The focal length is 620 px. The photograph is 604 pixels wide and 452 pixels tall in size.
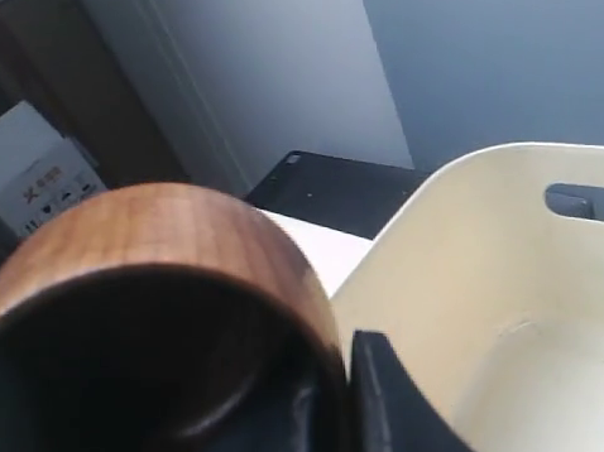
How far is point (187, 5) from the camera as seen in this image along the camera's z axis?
48.04 inches

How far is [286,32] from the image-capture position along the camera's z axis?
1051 millimetres

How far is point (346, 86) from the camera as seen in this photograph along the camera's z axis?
40.55 inches

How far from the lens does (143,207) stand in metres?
0.111

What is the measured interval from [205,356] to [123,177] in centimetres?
155.4

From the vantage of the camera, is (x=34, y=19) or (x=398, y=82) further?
(x=34, y=19)

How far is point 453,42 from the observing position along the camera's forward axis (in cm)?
78.1

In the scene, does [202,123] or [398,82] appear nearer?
[398,82]

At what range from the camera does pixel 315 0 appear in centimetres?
94.3

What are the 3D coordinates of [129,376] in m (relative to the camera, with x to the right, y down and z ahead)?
(-0.039, 0.034, 0.145)

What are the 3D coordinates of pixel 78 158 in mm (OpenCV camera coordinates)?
(-509, -156, 1468)

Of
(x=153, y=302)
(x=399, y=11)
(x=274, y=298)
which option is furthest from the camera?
(x=399, y=11)

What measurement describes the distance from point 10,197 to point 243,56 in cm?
59.6

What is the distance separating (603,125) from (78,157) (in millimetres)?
1149

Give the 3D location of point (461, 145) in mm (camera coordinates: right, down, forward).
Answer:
(236, -118, 903)

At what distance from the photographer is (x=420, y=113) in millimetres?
918

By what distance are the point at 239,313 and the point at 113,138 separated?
155.7cm

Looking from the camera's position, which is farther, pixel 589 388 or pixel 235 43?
pixel 235 43

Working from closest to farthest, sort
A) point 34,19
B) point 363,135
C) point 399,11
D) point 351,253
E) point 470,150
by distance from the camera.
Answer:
point 351,253, point 399,11, point 470,150, point 363,135, point 34,19

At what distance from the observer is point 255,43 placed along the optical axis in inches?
44.92

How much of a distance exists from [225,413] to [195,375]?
0.011m

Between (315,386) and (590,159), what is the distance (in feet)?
1.004

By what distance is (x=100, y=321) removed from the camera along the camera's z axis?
0.138m
